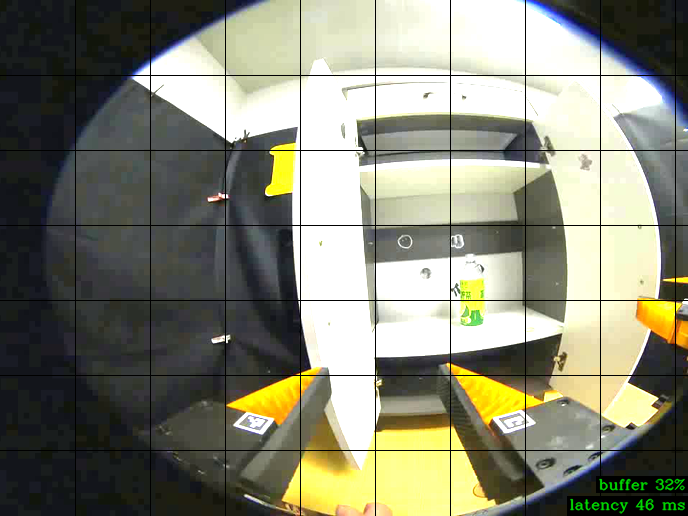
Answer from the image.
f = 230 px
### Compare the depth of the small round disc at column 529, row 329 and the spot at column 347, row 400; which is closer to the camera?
the spot at column 347, row 400

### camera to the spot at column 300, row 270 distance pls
8.7 inches

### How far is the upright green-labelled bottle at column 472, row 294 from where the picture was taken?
19.4 inches

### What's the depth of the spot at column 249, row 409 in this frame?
3.4 inches

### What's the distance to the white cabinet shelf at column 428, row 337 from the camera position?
19.7 inches

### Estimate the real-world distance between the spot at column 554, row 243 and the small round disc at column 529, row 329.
10.4 inches

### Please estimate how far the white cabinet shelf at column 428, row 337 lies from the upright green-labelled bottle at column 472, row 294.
6.4 inches

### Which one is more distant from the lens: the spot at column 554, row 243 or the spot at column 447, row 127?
the spot at column 447, row 127

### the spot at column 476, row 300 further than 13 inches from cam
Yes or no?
yes

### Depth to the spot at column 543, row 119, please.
11.9 inches

